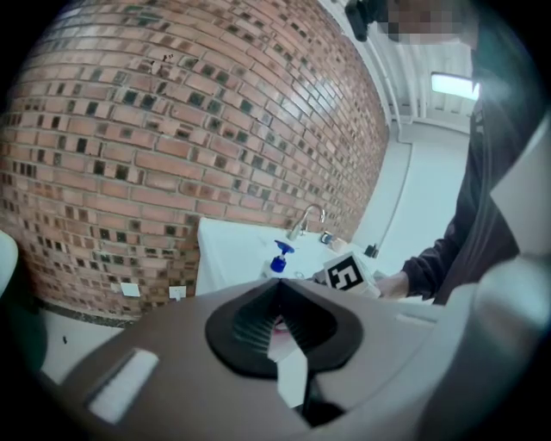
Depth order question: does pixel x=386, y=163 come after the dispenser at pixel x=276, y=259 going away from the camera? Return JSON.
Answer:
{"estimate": true}
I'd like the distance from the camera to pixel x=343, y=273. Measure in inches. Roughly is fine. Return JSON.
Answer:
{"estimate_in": 7}
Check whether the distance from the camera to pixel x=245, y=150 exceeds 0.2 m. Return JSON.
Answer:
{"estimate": true}
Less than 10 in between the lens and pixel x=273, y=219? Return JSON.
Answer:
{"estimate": false}
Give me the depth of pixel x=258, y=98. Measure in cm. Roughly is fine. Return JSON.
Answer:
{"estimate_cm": 41}
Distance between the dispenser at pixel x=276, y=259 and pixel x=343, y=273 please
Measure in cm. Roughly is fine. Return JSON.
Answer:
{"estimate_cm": 13}
